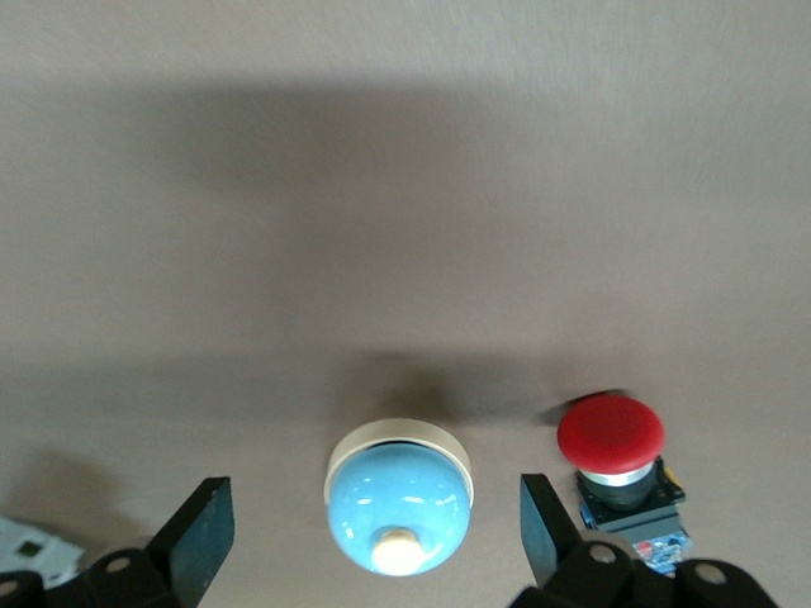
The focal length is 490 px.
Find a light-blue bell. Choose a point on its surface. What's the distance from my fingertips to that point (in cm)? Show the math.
Where the fingertips would meet: pixel (376, 484), depth ≈ 16.4 cm
Light-blue bell: pixel (399, 497), depth ≈ 18.4 cm
Ahead = object depth − fingertip depth = 18.4 − 16.4 = 2.0 cm
Right of the fingertips ≈ 0.8 cm
Down from the fingertips ≈ 1.2 cm
Straight-line distance = √(ahead² + right² + down²) = √(2.0² + 0.8² + 1.2²) = 2.5 cm
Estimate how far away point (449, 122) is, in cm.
15.7
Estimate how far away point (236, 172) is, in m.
0.164
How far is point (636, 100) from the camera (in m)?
0.154
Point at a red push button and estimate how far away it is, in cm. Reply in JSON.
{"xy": [612, 437], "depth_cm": 17.9}
